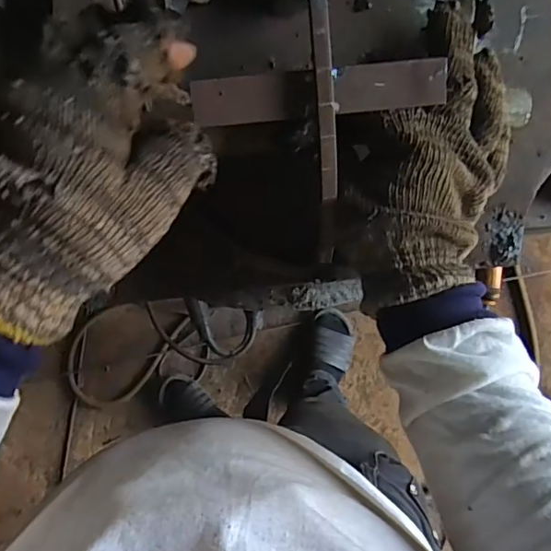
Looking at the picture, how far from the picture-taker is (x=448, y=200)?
324 millimetres

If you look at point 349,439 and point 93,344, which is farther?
point 93,344

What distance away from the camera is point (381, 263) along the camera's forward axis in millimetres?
328

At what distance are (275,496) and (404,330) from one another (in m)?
0.14

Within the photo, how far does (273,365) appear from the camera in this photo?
1.22 metres

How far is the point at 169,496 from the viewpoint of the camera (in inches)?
9.77

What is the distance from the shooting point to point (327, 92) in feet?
1.00

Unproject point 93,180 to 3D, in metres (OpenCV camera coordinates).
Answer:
(-0.081, -0.042, 0.240)

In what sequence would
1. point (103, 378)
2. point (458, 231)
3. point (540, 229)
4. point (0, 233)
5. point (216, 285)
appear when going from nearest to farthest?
point (0, 233)
point (458, 231)
point (216, 285)
point (540, 229)
point (103, 378)

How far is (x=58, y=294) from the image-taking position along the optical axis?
9.73 inches

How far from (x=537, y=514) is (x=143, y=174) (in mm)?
259

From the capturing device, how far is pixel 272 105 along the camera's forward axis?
318mm

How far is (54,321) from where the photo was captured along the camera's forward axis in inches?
9.78

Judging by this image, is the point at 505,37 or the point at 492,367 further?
the point at 505,37

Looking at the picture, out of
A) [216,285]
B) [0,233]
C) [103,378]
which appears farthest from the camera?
[103,378]

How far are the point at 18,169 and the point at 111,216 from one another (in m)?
0.04

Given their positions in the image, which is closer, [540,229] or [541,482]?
[541,482]

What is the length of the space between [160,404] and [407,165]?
1.03 m

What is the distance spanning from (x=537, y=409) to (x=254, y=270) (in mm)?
216

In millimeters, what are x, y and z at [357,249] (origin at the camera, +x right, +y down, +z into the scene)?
(51, -16, 333)

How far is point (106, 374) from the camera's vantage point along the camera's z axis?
4.093 ft

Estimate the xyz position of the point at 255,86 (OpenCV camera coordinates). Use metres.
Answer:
(-0.011, -0.110, 0.315)

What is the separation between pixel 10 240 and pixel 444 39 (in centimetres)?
26.7
